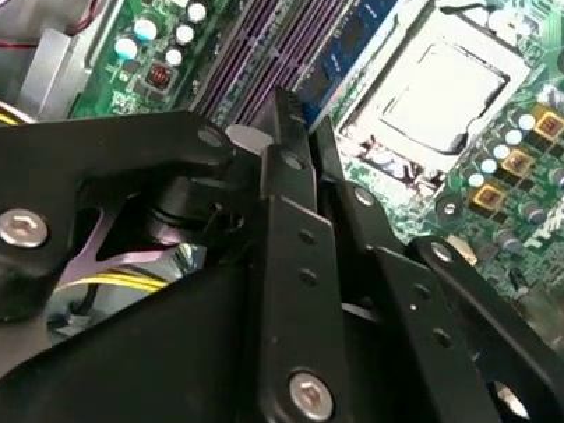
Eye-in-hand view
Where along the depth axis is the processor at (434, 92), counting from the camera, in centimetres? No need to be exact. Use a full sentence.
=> The distance from the camera to the processor at (434, 92) is 20 centimetres.
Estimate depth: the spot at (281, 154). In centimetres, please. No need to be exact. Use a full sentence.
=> The spot at (281, 154) appears at a camera distance of 13 centimetres.
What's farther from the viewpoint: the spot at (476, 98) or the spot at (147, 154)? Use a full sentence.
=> Comparing the spot at (147, 154) and the spot at (476, 98), the more distant object is the spot at (476, 98).
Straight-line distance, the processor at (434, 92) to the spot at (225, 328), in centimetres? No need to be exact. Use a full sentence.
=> In the real scene, the processor at (434, 92) and the spot at (225, 328) are separated by 15 centimetres, point to point.
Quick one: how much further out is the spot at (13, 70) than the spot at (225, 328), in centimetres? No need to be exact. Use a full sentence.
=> In this image, the spot at (13, 70) is behind the spot at (225, 328) by roughly 13 centimetres.
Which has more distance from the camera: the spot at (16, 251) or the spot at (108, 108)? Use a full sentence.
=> Ranking the spot at (108, 108) and the spot at (16, 251) by depth, the farther comes out as the spot at (108, 108).
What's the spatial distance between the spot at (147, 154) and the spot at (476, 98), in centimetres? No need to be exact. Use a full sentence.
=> The straight-line distance between the spot at (147, 154) and the spot at (476, 98) is 15 centimetres.
